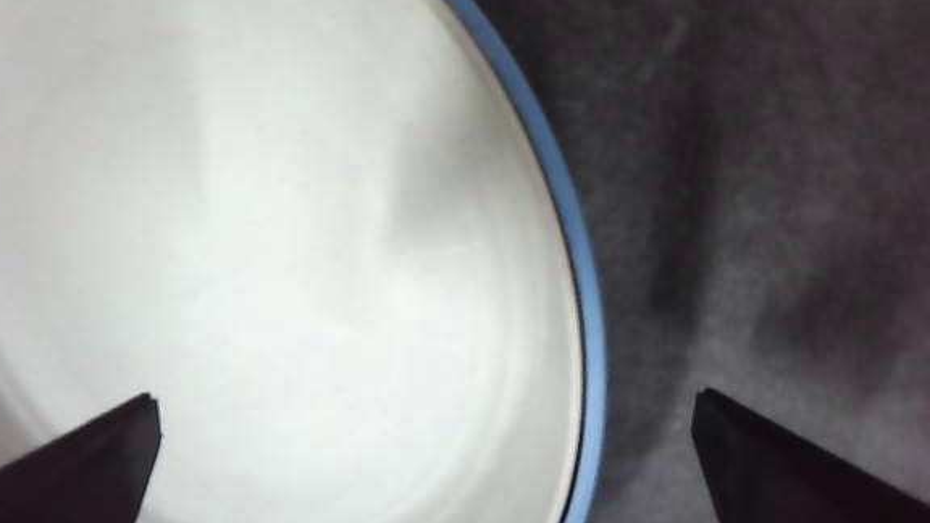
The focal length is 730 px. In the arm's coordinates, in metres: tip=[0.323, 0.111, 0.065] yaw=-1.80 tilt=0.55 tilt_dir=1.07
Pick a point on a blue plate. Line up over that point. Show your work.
Blue plate: pixel (593, 355)
Going straight down, the gripper lands at: (510, 352)
Offset right in the picture ≈ 0.022 m
Offset up in the picture ≈ 0.010 m
Picture right, in the arm's axes = (cos(yaw), sin(yaw)) = (cos(-1.80), sin(-1.80)) = (-0.227, -0.974)
Picture up, in the arm's axes = (-sin(yaw), cos(yaw)) = (0.974, -0.227)
Move = offset right · picture right + offset up · picture up = 0.022 · (-0.227, -0.974) + 0.010 · (0.974, -0.227) = (0.005, -0.024) m
Target = tip + move = (0.323, 0.111) + (0.005, -0.024) = (0.328, 0.087) m
Distance to move = √(0.005² + (-0.024)²) = 0.025 m
Lined up before moving (within 0.02 m)? 0.025 ≥ 0.02, so no
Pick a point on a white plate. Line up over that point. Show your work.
White plate: pixel (222, 226)
Going straight down, the gripper lands at: (510, 352)
Offset right in the picture ≈ -0.078 m
Offset up in the picture ≈ 0.018 m
Picture right, in the arm's axes = (cos(yaw), sin(yaw)) = (cos(-1.80), sin(-1.80)) = (-0.227, -0.974)
Picture up, in the arm's axes = (-sin(yaw), cos(yaw)) = (0.974, -0.227)
Move = offset right · picture right + offset up · picture up = -0.078 · (-0.227, -0.974) + 0.018 · (0.974, -0.227) = (0.035, 0.072) m
Target = tip + move = (0.323, 0.111) + (0.035, 0.072) = (0.358, 0.183) m
Distance to move = √(0.035² + 0.072²) = 0.080 m
Lined up before moving (within 0.02 m)? 0.080 ≥ 0.02, so no
